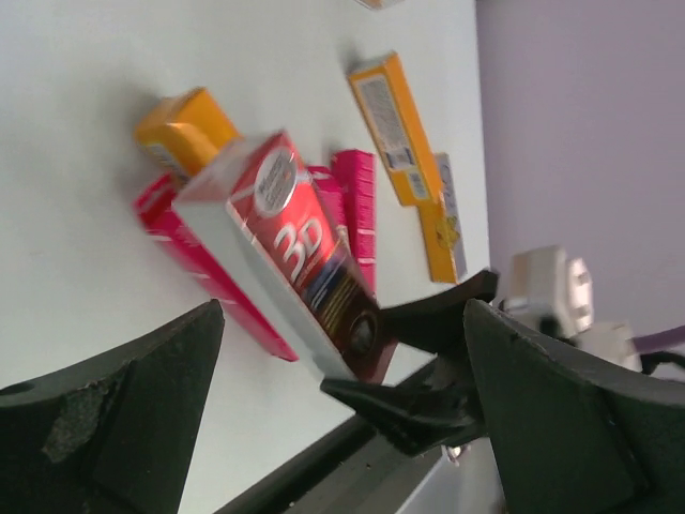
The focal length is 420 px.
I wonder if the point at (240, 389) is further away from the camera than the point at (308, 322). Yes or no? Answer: yes
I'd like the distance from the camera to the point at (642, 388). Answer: 71 millimetres
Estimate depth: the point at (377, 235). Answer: 518 millimetres
